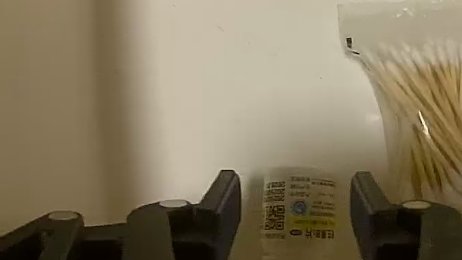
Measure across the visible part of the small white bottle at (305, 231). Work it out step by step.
Actual size ≈ 2.7 cm
Endpoints: (261, 231), (335, 231)
Apparent size = 335 − 261 = 74 px
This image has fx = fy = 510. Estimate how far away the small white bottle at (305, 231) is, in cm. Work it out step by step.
Depth = focal length × actual size / apparent size = 510 × 2.7 / 74 = 18.6 cm
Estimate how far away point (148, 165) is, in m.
0.20
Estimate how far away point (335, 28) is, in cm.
22.9
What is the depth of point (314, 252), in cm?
17.6
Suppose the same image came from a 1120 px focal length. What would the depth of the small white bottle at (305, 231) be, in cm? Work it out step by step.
Depth = focal length × actual size / apparent size = 1120 × 2.7 / 74 = 40.9 cm
